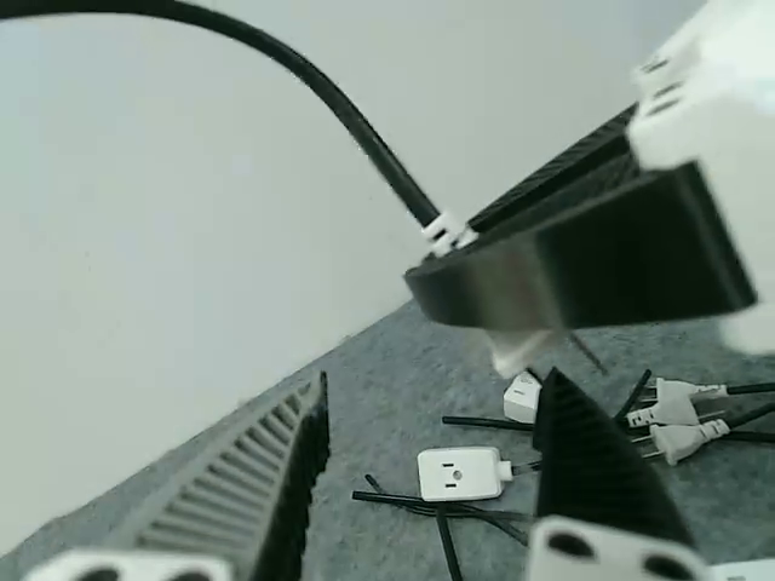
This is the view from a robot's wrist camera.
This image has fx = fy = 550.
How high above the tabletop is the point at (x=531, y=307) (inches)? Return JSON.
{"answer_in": 8.4}

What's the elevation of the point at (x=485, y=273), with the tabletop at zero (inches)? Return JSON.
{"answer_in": 8.7}

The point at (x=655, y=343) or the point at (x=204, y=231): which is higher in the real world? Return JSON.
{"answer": "point at (x=204, y=231)"}

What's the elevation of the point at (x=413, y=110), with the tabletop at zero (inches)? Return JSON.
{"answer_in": 7.1}

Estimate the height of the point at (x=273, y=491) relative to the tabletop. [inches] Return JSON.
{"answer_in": 8.3}

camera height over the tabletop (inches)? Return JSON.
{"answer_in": 10.6}

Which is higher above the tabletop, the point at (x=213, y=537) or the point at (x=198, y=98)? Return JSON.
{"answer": "point at (x=198, y=98)"}

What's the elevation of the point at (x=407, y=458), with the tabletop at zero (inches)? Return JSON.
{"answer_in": 0.0}

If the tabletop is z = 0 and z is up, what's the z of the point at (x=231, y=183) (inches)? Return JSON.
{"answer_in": 7.6}

